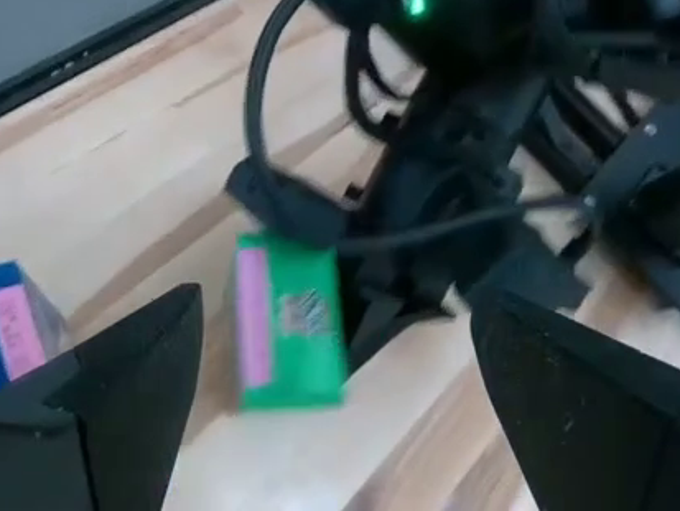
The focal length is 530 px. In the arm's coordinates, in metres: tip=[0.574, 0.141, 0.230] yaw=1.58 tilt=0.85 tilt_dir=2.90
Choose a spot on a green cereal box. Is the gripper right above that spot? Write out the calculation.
Green cereal box: pixel (292, 323)
Going straight down, the gripper lands at: (247, 380)
Gap right in the picture ≈ 0.015 m
Gap up in the picture ≈ 0.021 m
Picture right, in the arm's axes = (cos(yaw), sin(yaw)) = (cos(1.58), sin(1.58)) = (-0.009, 1.000)
Picture up, in the arm's axes = (-sin(yaw), cos(yaw)) = (-1.000, -0.009)
Move = gap right × picture right + gap up × picture up = 0.015 × (-0.009, 1.000) + 0.021 × (-1.000, -0.009) = (-0.021, 0.015) m
New position = tip + move = (0.574, 0.141) + (-0.021, 0.015) = (0.553, 0.156) m
Distance to move = √((-0.021)² + 0.015²) = 0.026 m
Lined up (within 0.02 m)? 0.026 ≥ 0.02, so no
